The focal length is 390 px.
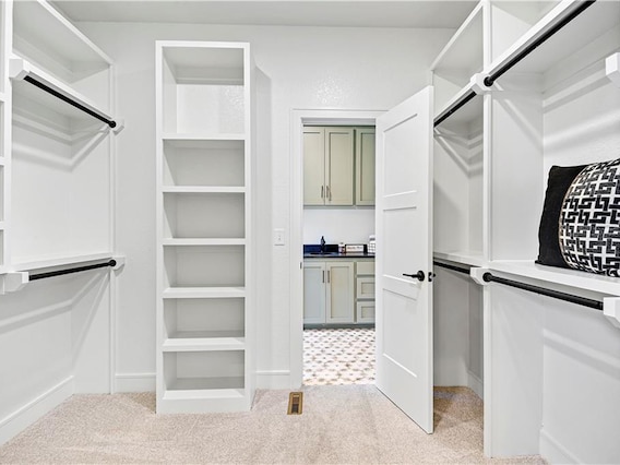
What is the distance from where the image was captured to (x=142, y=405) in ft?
8.49

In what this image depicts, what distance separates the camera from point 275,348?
9.40 feet

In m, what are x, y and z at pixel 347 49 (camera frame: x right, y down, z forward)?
(0.28, -1.34, 2.87)

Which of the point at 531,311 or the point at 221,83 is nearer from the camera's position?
the point at 531,311

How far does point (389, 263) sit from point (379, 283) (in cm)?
23

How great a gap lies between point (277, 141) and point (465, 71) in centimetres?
147

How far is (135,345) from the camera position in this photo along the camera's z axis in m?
2.82

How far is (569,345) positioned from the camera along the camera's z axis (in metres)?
1.75

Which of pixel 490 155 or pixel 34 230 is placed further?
pixel 34 230

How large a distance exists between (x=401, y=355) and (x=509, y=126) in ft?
4.91

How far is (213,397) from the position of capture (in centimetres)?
250

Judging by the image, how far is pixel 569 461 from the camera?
176cm

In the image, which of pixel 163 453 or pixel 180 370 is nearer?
pixel 163 453

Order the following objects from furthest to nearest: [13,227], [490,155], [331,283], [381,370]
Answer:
[331,283], [381,370], [13,227], [490,155]

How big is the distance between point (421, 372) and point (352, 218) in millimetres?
3024

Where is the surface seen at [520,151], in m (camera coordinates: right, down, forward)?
(1.02, -0.39, 1.89)

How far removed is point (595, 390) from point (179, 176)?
2639 millimetres

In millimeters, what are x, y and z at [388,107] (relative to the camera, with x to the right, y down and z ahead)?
(573, -916, 2875)

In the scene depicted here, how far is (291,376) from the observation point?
2.84 metres

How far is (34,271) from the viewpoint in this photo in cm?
219

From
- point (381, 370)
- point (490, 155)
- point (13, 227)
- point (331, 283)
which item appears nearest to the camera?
point (490, 155)

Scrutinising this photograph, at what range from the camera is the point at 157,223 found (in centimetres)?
246

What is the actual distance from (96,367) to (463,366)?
2641 mm
